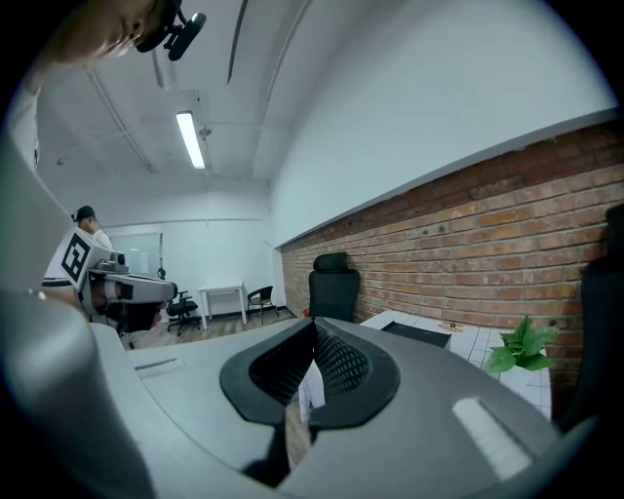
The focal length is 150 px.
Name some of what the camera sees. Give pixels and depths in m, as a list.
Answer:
- box [419, 333]: 0.411 m

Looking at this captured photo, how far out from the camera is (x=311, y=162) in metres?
1.320

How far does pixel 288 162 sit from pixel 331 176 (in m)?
1.355

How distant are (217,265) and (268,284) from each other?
124.6cm

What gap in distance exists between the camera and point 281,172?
2400 mm

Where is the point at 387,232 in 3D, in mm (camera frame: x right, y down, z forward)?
(424, -95, 808)

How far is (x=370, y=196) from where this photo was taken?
0.719 meters

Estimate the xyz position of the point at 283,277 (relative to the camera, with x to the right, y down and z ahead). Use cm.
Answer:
(-71.5, 65.1, 330.1)

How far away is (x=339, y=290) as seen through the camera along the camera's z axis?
1.093 m

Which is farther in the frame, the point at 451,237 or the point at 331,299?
the point at 331,299

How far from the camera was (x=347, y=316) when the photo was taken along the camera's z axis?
38.82 inches

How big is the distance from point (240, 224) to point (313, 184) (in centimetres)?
261.2

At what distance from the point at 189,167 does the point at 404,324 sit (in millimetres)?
4607

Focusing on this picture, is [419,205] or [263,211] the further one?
[263,211]

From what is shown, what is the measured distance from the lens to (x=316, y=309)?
1.216 m

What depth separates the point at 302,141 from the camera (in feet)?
4.899

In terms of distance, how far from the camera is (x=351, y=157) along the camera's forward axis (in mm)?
813
